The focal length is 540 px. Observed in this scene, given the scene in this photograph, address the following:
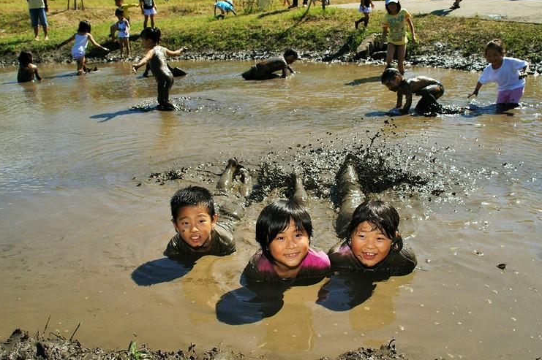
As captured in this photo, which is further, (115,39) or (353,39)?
(115,39)

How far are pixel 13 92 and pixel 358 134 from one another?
867 centimetres

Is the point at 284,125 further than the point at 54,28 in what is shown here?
No

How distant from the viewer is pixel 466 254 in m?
4.16

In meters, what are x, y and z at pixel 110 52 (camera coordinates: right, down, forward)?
(-5.07, -4.03, 17.17)

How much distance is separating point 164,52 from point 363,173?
5.60m

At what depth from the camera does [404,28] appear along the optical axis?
1092 cm

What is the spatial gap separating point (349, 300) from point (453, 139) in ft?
13.4

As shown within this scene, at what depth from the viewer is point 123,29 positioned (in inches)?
641

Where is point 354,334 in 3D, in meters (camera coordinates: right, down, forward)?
(0.51, 0.94, 3.33)

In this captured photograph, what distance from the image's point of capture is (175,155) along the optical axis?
277 inches

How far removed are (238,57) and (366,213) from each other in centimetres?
1259

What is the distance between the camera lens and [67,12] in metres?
22.9

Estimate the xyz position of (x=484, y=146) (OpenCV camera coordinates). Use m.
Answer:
(2.67, -0.42, 6.75)

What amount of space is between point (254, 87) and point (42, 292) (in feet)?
25.9

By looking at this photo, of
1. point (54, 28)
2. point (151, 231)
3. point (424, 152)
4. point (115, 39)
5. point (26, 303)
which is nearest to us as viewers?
point (26, 303)

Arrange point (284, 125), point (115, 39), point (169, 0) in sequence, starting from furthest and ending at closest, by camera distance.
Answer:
point (169, 0) → point (115, 39) → point (284, 125)

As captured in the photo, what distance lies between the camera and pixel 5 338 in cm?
345

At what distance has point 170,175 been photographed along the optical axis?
20.4ft

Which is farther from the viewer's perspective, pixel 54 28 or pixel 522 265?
pixel 54 28

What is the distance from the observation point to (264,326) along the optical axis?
3.45 metres

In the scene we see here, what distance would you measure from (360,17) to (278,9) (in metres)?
4.98

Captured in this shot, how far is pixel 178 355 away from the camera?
3129 millimetres
